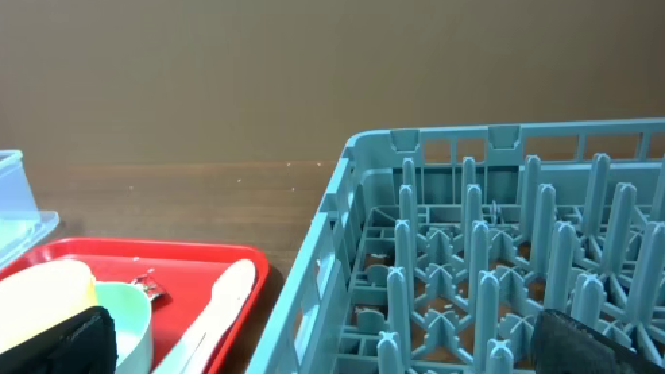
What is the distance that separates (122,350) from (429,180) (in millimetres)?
313

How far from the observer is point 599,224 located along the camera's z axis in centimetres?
40.1

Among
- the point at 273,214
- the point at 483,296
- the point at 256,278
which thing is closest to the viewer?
the point at 483,296

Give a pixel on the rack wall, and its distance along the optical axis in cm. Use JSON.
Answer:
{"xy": [328, 266], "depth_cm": 31.2}

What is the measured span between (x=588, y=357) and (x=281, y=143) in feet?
1.959

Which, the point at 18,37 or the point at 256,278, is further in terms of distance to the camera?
the point at 18,37

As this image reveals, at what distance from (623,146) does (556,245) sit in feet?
0.615

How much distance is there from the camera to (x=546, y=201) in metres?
0.362

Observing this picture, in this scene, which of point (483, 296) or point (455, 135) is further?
point (455, 135)

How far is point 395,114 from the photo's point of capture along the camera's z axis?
599mm

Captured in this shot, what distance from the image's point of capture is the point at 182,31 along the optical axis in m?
0.602

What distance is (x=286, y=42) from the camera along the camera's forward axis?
1.907 feet

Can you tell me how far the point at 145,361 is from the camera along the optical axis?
1.016 feet

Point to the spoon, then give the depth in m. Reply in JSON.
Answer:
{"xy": [200, 324], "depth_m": 0.355}

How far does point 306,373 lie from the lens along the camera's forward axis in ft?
0.815

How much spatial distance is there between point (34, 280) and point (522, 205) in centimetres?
41.2

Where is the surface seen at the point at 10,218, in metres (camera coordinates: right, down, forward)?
(-0.388, 0.037, 0.516)

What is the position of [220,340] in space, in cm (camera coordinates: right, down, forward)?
(-8.6, 11.8, 34.0)

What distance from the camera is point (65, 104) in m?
0.698
